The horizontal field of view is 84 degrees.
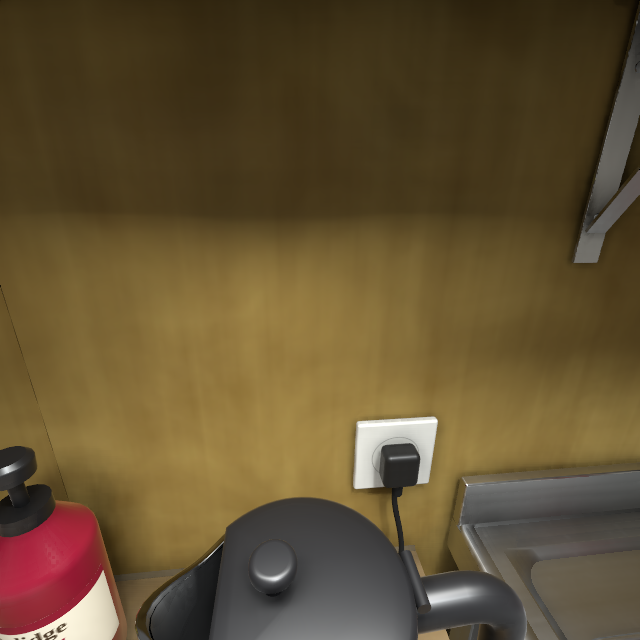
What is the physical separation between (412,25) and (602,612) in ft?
1.718

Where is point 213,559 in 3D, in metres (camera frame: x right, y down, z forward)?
(-0.063, 0.141, 0.208)

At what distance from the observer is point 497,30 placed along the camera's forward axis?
0.250 meters

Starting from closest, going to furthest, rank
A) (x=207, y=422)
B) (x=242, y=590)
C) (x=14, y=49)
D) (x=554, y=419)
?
(x=242, y=590)
(x=14, y=49)
(x=207, y=422)
(x=554, y=419)

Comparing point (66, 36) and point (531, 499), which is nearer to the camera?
point (66, 36)

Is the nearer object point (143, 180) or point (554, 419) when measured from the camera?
point (143, 180)

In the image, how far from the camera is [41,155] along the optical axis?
24.6 centimetres

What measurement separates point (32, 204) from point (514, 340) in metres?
0.422

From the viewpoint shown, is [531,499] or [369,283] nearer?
[369,283]

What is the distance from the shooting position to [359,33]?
0.242 metres

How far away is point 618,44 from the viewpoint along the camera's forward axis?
0.860 ft

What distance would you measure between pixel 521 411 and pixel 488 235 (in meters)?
0.198

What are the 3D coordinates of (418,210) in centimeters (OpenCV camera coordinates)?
(8.1, -9.0, 28.9)

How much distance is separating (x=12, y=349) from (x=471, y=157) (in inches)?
15.97

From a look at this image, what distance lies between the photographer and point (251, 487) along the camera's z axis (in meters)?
0.371

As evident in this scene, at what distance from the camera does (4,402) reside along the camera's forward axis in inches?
12.10

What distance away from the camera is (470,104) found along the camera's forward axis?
0.870ft

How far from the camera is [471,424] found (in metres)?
0.374

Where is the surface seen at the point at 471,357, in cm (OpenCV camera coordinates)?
(14.8, 3.7, 34.4)

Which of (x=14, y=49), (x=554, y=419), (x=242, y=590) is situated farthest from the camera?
(x=554, y=419)

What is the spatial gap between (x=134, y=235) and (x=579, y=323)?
41.0 cm

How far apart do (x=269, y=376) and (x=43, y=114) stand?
25.4 cm

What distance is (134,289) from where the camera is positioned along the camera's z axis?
286 mm
